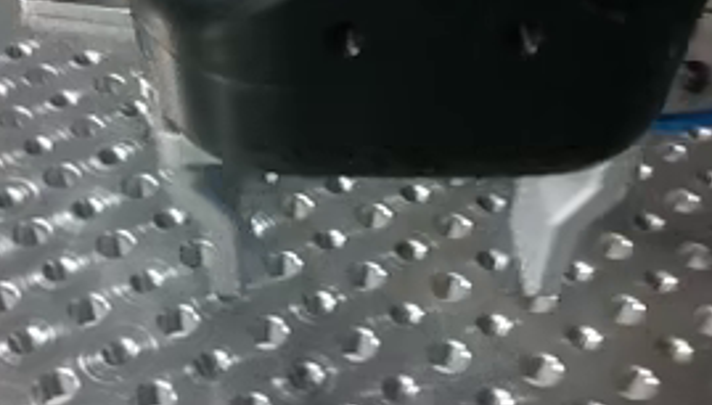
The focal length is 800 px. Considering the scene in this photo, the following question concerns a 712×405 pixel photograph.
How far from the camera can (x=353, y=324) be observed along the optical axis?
0.571 ft

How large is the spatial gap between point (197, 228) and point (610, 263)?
100mm

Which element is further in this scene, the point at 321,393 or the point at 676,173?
the point at 676,173

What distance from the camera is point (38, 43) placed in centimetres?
24.1

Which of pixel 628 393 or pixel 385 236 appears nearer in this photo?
pixel 628 393

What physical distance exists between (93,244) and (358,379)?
0.070 metres

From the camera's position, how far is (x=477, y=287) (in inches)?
7.33

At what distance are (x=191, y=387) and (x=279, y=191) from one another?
0.064 m

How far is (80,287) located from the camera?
0.175 meters

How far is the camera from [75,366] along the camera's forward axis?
6.29 inches

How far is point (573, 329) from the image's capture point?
178mm

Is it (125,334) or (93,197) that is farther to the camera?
(93,197)

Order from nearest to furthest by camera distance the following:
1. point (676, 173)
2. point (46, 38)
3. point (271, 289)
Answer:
point (271, 289), point (676, 173), point (46, 38)

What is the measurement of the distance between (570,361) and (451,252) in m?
0.039

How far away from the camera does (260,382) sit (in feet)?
0.521

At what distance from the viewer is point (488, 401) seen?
6.34 inches

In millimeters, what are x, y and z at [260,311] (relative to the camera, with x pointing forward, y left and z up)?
(174, 21, -24)

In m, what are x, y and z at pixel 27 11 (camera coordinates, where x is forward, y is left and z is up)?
(0.250, 0.102, 0.059)

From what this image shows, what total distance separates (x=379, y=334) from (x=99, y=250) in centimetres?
6.8

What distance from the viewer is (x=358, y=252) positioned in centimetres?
19.1

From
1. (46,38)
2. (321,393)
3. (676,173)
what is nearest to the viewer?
(321,393)

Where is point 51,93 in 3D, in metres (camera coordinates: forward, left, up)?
(0.225, 0.086, 0.030)
